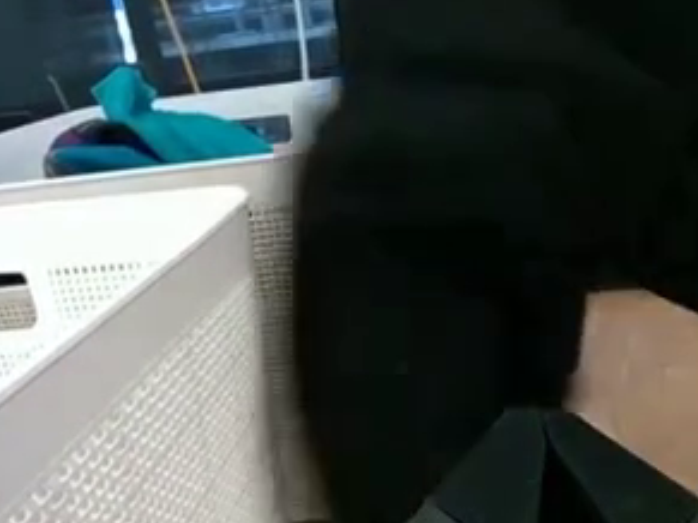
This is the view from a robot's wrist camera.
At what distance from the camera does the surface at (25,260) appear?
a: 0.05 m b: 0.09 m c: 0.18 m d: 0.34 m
d
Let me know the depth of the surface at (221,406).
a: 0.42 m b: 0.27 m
b
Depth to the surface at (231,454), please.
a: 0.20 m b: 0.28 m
b
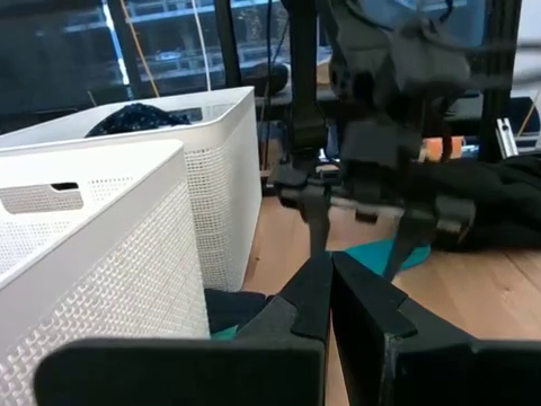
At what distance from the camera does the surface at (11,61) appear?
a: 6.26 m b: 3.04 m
b
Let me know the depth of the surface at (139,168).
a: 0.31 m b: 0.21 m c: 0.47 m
a
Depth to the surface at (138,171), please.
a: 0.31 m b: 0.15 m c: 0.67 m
a
